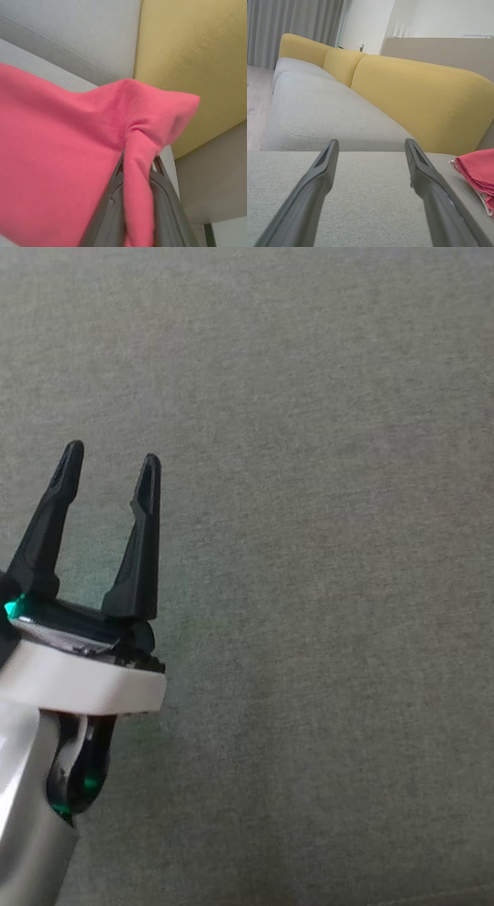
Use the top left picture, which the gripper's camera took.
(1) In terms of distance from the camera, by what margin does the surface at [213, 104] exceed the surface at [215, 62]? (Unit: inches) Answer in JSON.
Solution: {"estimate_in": 2.8}
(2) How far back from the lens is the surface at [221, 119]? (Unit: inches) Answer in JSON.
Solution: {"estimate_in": 18.2}
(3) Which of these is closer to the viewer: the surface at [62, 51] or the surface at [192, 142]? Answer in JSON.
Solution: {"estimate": "surface at [62, 51]"}
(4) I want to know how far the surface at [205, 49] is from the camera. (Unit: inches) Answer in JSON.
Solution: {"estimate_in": 13.9}
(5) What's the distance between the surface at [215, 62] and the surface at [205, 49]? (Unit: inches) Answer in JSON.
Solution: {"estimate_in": 1.5}
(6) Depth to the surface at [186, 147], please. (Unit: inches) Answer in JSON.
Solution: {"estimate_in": 22.4}
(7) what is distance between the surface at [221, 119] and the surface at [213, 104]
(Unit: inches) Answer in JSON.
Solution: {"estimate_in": 2.6}
